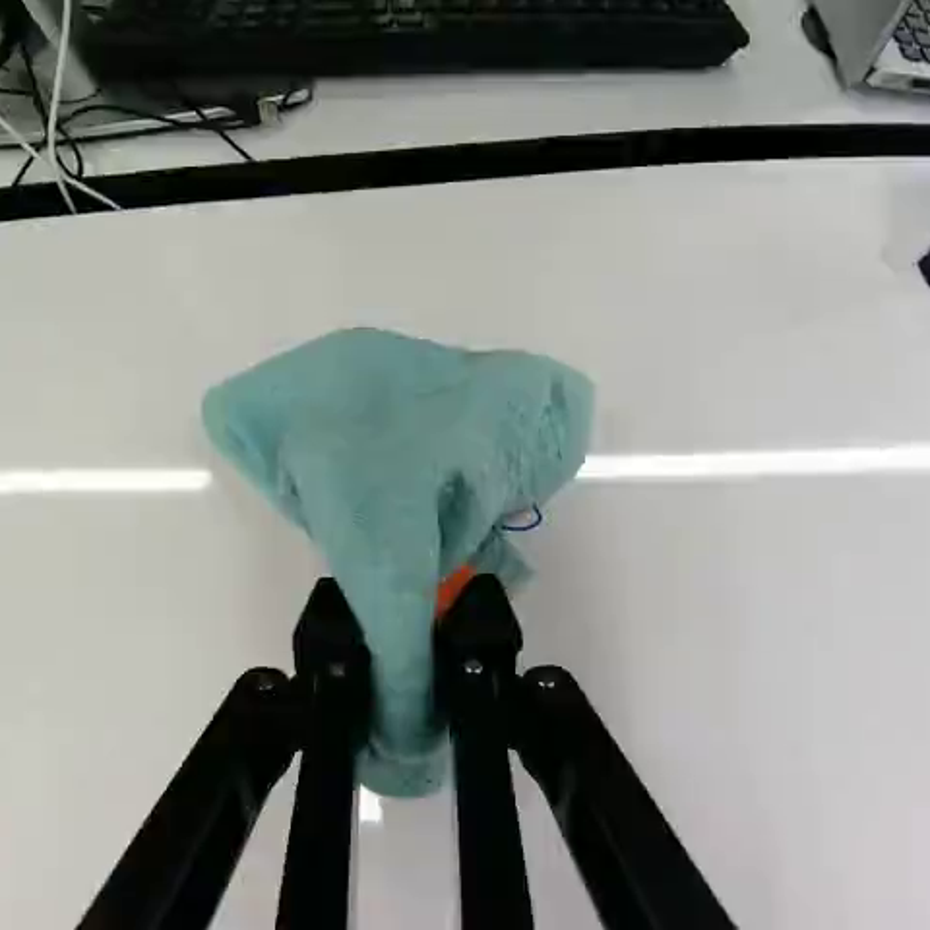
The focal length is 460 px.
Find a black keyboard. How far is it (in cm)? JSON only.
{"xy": [144, 37], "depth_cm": 30.0}
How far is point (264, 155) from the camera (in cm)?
30.5
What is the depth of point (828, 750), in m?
0.182
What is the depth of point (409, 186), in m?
0.296
